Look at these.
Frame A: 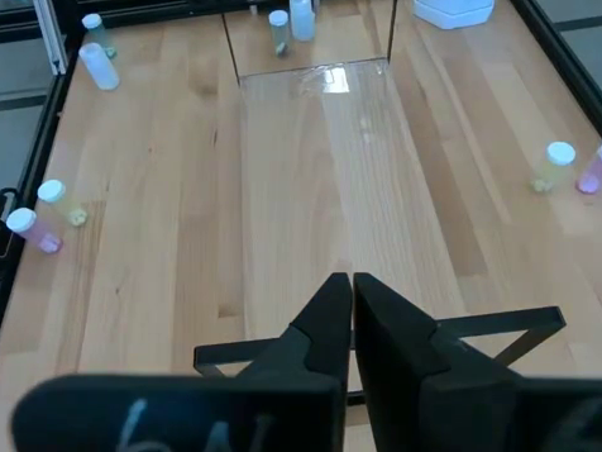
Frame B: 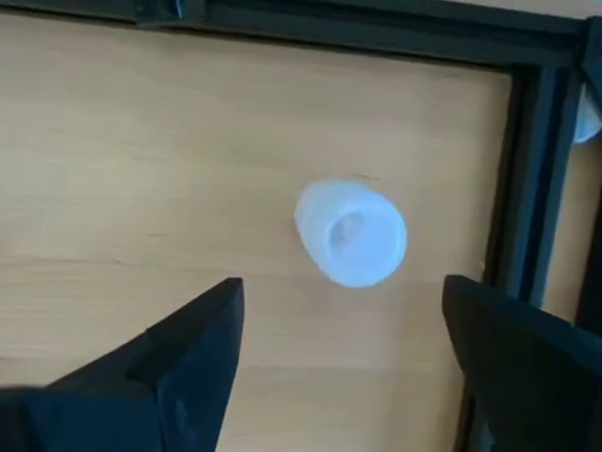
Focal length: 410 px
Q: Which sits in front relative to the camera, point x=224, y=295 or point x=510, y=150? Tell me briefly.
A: That would be point x=224, y=295.
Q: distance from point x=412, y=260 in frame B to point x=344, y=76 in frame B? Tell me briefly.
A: About 3.5 in apart.
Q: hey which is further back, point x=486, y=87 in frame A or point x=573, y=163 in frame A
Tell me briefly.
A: Point x=486, y=87 in frame A is farther.
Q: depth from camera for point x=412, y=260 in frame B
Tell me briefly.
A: Maybe 7.6 in.
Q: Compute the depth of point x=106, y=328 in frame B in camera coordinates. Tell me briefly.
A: I'd estimate 7.5 in.
